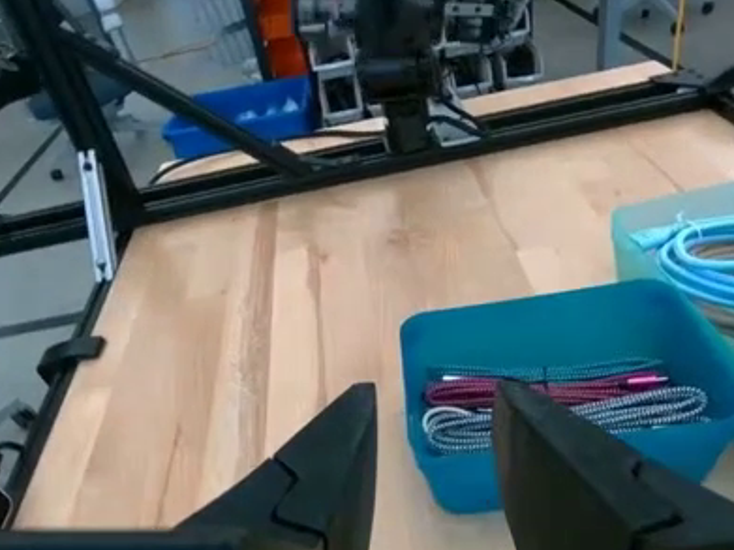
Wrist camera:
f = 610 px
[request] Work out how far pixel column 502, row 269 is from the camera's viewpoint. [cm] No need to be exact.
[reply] ~56 centimeters
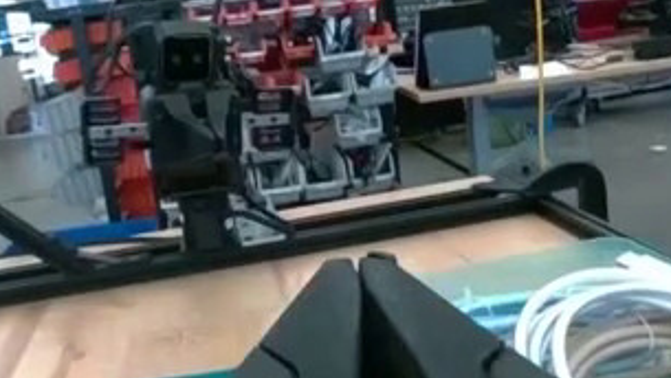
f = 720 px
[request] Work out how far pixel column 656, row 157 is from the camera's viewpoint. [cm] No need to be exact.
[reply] ~419 centimeters
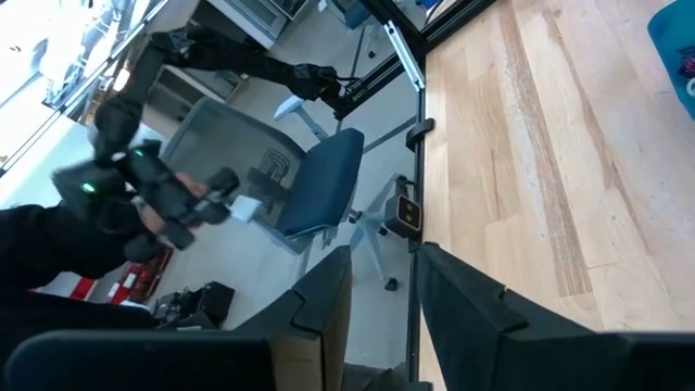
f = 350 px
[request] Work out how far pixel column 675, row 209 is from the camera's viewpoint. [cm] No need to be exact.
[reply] ~28 centimeters
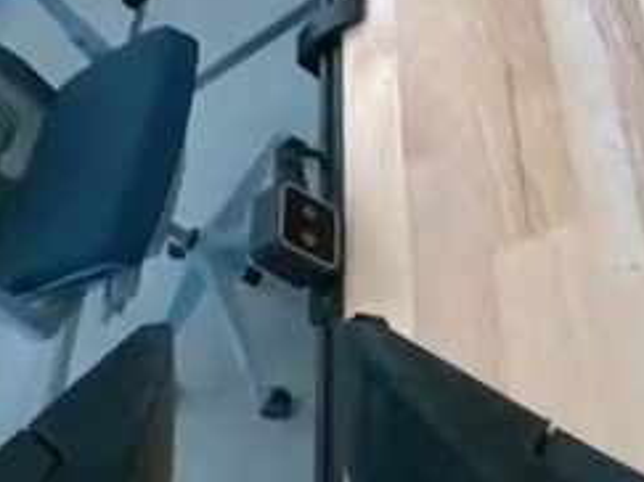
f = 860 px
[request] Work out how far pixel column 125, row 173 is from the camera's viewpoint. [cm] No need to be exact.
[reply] ~141 centimeters
